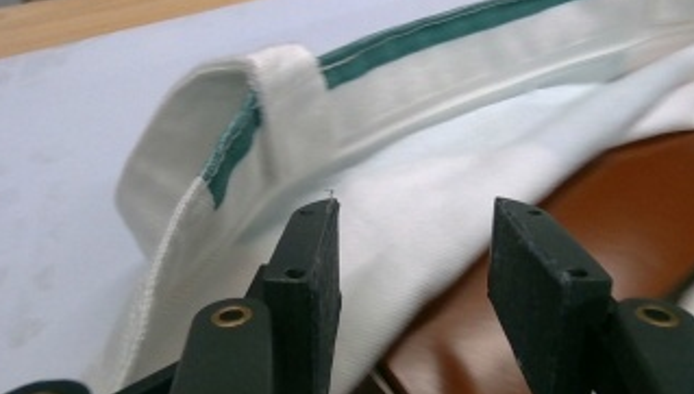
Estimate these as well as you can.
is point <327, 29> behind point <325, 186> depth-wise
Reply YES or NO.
YES.
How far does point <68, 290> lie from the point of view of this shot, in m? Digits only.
0.189
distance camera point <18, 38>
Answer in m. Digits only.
0.321
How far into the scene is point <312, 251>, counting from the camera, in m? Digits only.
0.077
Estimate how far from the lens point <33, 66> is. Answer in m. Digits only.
0.278
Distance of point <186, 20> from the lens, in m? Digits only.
0.311
